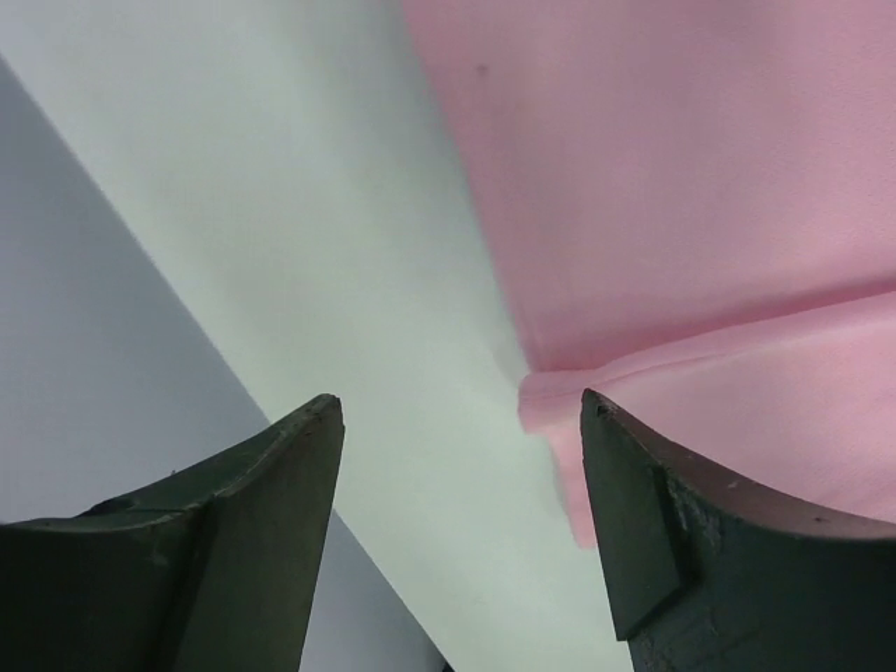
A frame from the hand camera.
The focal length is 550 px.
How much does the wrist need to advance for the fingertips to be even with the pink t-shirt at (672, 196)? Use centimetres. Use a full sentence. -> Ignoring sideways offset, the pink t-shirt at (672, 196) is ahead of the fingertips along the gripper's axis by 6.0 cm.
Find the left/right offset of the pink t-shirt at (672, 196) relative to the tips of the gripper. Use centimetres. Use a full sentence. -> The lateral offset of the pink t-shirt at (672, 196) from the gripper fingertips is 6.6 cm to the right.
